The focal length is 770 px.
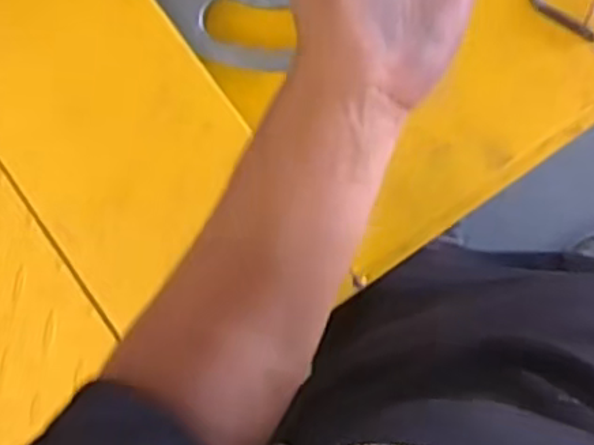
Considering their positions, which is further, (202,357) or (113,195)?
(113,195)

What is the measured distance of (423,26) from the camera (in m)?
0.330

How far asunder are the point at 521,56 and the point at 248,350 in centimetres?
32.8

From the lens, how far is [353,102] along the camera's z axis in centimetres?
32.9

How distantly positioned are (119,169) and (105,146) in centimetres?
2.1

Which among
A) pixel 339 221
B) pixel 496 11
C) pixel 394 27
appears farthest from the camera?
pixel 496 11

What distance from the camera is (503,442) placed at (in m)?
0.268

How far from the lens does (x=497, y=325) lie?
1.367 feet

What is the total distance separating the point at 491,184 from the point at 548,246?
0.847m

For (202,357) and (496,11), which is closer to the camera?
(202,357)

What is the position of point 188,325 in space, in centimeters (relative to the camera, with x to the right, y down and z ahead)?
(-5.3, 4.9, 37.7)

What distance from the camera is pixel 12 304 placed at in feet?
1.904

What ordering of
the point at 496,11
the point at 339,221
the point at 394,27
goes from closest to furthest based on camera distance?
1. the point at 394,27
2. the point at 339,221
3. the point at 496,11

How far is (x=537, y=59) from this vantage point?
0.573 m

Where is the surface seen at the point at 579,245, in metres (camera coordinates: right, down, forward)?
(0.486, 0.036, 1.359)

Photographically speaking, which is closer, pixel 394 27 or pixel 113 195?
pixel 394 27

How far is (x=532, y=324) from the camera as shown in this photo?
41.1 cm

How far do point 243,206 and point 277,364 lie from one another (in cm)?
8.4

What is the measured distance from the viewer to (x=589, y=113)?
1.892 ft

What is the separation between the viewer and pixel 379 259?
597 millimetres

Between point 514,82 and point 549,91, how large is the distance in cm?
2.7

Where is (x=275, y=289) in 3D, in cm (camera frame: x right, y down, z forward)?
(-1.0, 3.1, 36.8)

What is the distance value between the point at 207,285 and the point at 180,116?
0.233 metres
